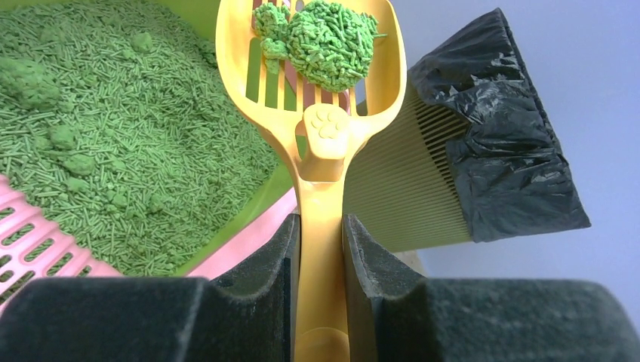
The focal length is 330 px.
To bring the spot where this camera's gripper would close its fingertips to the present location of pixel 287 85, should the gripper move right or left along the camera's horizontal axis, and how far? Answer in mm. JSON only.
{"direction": "left", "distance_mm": 21}

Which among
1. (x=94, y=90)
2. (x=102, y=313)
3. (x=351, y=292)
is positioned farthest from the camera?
(x=94, y=90)

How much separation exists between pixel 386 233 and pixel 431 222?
69 millimetres

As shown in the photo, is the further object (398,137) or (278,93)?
(398,137)

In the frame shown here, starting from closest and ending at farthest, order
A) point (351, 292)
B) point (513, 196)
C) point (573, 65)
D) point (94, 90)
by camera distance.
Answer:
point (351, 292) < point (94, 90) < point (513, 196) < point (573, 65)

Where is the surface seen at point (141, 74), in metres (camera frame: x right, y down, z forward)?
(-0.173, -0.105, 0.304)

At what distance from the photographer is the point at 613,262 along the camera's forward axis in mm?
538

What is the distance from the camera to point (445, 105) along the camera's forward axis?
274mm

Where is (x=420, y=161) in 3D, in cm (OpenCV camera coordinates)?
(9.9, -2.6, 34.5)

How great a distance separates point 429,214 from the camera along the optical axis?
1.285 ft

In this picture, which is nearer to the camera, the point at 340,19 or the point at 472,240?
the point at 340,19

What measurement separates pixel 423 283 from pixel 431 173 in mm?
323

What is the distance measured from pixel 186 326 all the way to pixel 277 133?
0.408ft

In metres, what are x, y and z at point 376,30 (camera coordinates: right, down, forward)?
(0.032, -0.097, 0.204)

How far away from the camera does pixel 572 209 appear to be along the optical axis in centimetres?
31.9

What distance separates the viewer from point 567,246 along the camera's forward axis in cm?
56.9

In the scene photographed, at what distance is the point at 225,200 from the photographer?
0.340 metres

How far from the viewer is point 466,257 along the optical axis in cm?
68.0

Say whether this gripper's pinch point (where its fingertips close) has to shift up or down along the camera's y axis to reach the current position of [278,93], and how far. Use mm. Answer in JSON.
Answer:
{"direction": "up", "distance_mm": 68}

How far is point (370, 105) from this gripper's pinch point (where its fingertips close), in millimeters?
82

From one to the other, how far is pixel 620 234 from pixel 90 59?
0.745 metres

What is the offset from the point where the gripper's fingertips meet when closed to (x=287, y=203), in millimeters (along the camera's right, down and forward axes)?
(-28, -3, 98)

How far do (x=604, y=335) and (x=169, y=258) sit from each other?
0.305m

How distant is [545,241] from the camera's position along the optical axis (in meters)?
0.588

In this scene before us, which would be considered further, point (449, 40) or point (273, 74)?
point (449, 40)

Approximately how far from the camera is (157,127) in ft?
1.063
